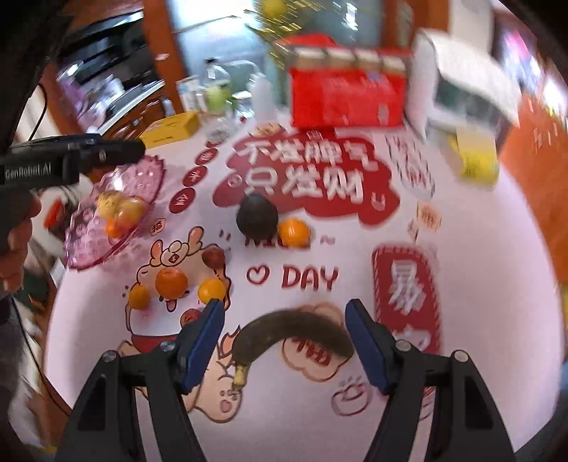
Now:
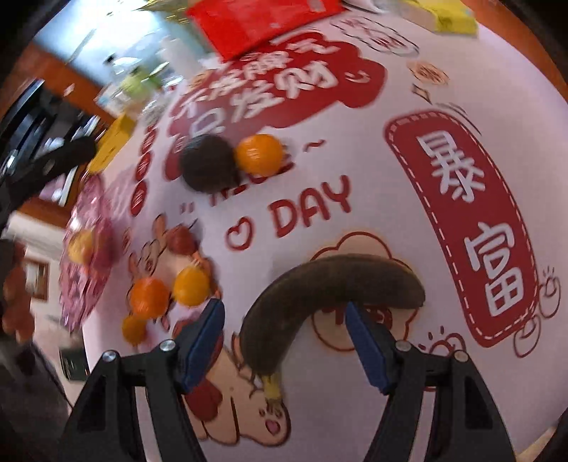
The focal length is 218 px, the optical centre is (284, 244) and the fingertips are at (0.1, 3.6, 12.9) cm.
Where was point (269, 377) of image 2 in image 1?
[243, 368]
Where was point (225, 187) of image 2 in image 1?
[260, 238]
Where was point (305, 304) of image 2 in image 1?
[287, 330]
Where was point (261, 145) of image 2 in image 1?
[298, 228]
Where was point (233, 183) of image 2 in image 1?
[266, 238]
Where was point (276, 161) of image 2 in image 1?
[301, 240]
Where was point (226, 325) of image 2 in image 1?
[224, 328]
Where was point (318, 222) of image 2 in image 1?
[309, 289]
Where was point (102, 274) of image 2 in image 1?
[126, 241]
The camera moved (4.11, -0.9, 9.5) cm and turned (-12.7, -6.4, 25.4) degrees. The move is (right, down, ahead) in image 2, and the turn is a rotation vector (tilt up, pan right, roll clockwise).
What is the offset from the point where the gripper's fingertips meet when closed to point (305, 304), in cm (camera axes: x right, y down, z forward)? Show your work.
In image 1: (287, 330)
Lens distortion: too large to triangulate
Depth: about 12.7 cm
Right of the camera = (x - centre x) * depth / focal length = (305 - 284) * 12.7 / 218 = 1.2 cm
Down from the camera = (y - centre y) * depth / focal length = (304 - 244) * 12.7 / 218 = 3.5 cm
Offset = (right, down, depth) - fingertips = (1.2, 3.5, 12.7) - (0.1, 3.6, 12.9) = (1.1, -0.1, -0.2) cm
Would closing now pinch that exact spot? yes
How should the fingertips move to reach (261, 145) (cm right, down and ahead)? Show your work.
In image 1: (298, 228)
Lens distortion: small
Corrected for the turn = (298, 228) rotated by (12.7, 6.4, -25.4) degrees = (303, 169)
Shift in x = 303 - 261 = 42 px
Pixels from centre = 303 - 284 = 19 px
Depth = (focal length * move right - pixels from centre * move ahead) / shift = (218 * 4.11 - 19 * 9.5) / 42 = (895.98 - 180.5) / 42 = 715.48 / 42 = 17.0 cm
Right of the camera: about -2.0 cm
Down from the camera: about -8.4 cm
Offset = (right, down, depth) - fingertips = (-2.0, -8.4, 17.0) - (0.1, 3.6, 12.9) = (-2.1, -12.0, 4.1) cm
Would closing now pinch that exact spot? no
